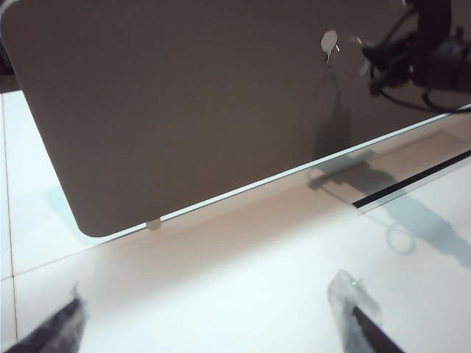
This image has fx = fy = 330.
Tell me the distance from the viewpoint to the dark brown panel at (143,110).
approximately 412mm
